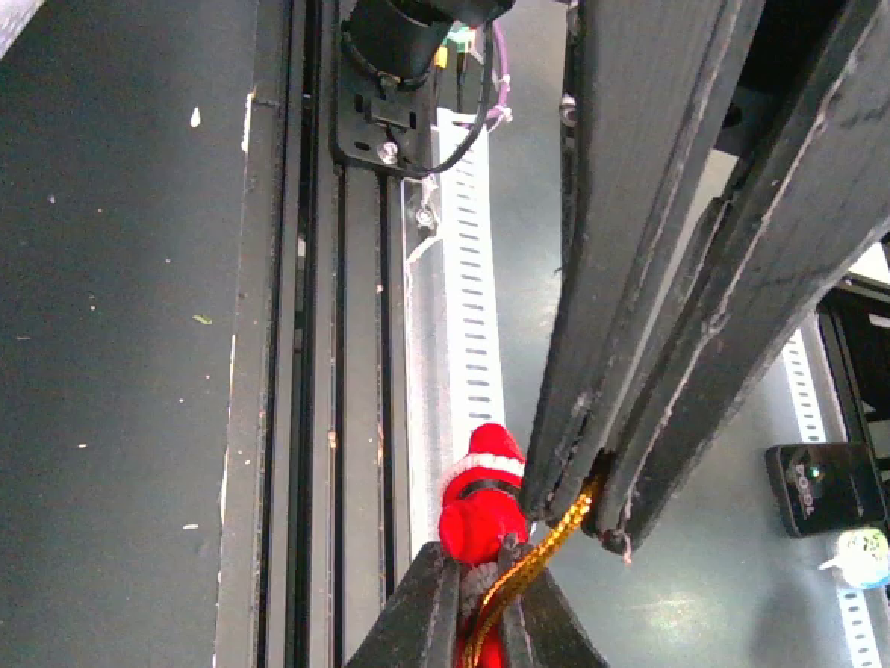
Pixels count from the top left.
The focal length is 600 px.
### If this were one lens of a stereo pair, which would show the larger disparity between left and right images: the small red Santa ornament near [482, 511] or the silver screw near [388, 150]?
the small red Santa ornament

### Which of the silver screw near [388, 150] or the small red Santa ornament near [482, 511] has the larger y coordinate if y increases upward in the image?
the silver screw

